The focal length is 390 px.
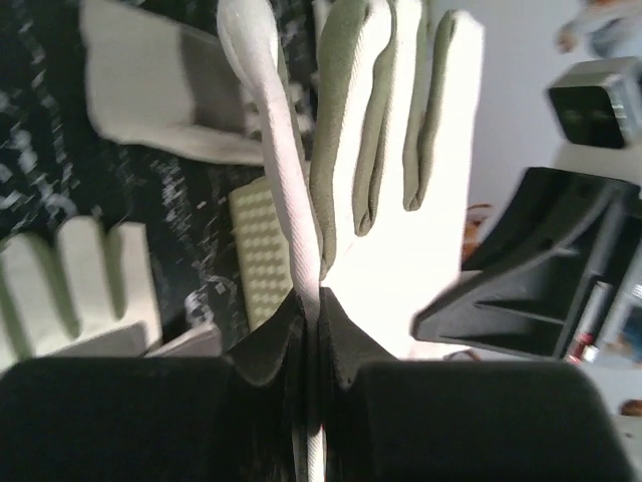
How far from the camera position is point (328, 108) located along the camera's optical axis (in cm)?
14.1

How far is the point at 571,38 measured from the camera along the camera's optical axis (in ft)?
2.216

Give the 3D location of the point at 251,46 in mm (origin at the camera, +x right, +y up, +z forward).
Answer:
(-19, 60, 118)

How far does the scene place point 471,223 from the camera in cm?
83.3

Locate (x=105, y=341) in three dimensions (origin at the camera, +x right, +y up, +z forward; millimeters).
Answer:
(-172, -80, 323)

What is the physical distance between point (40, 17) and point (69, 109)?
73mm

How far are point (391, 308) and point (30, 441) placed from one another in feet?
0.583

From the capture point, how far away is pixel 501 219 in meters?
0.228

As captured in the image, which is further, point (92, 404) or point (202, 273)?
point (202, 273)

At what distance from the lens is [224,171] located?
0.431 meters

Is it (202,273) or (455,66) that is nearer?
(455,66)

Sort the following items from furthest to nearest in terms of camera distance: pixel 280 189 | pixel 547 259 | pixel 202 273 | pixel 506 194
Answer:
pixel 506 194 > pixel 202 273 > pixel 547 259 > pixel 280 189

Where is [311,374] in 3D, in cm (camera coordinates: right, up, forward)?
(-0.1, -3.5, 10.7)

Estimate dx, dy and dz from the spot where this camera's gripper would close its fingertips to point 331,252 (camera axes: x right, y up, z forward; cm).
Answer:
(0.8, 1.5, 0.8)

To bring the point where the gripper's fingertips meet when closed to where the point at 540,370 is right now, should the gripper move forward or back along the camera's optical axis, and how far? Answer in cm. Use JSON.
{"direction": "back", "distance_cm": 11.6}

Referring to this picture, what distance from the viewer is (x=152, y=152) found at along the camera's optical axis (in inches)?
14.67

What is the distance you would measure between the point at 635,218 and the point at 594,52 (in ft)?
2.104

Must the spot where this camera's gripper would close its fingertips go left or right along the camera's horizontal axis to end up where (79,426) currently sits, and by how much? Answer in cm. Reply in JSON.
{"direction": "left", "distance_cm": 1.8}

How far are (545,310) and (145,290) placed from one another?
1.019ft

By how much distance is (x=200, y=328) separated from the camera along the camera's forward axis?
396 mm

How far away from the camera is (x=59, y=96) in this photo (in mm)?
317

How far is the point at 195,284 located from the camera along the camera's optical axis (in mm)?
395

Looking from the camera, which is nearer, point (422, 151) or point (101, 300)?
point (422, 151)

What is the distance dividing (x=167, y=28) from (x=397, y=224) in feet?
1.117

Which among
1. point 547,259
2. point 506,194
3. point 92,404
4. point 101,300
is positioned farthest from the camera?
point 506,194

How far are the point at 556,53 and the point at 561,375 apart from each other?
85.2cm

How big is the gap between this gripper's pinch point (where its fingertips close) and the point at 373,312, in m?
0.052
